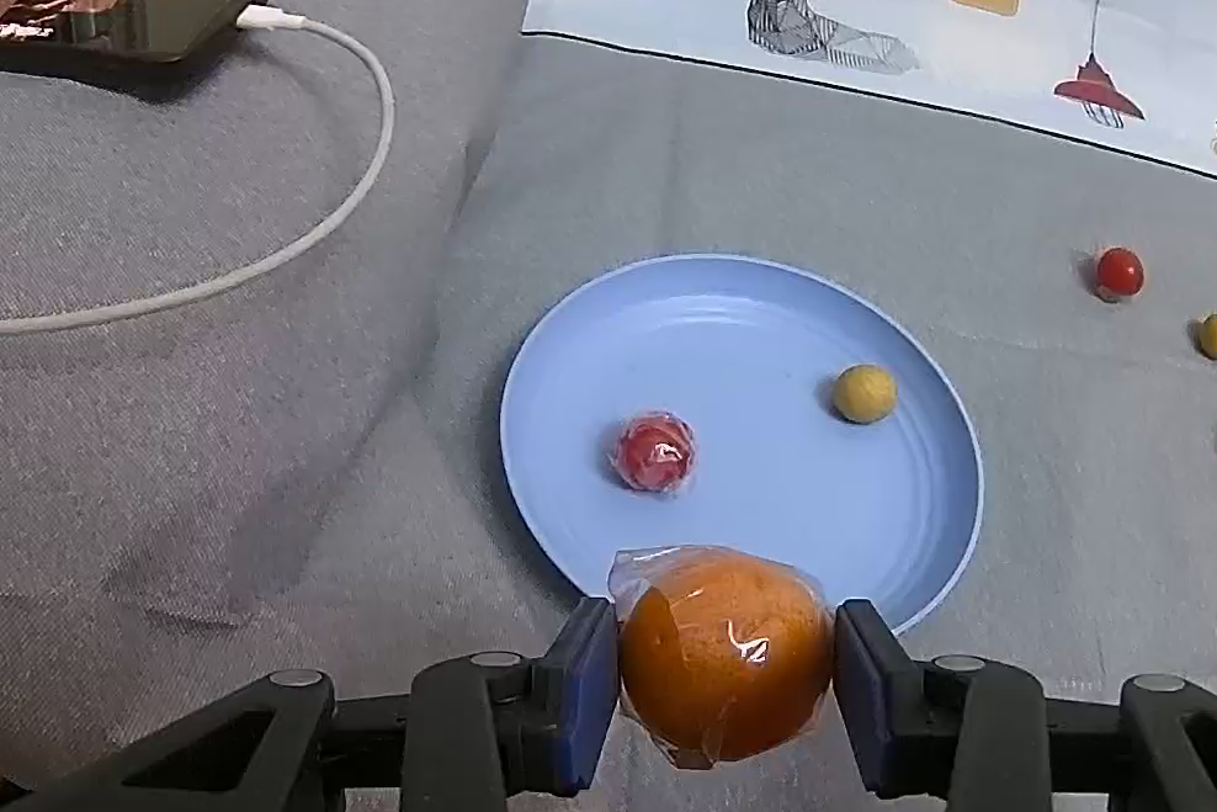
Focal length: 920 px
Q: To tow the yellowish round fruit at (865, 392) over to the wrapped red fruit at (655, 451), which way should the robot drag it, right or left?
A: left
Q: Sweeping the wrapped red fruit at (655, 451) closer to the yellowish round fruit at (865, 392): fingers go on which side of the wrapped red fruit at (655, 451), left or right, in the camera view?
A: left
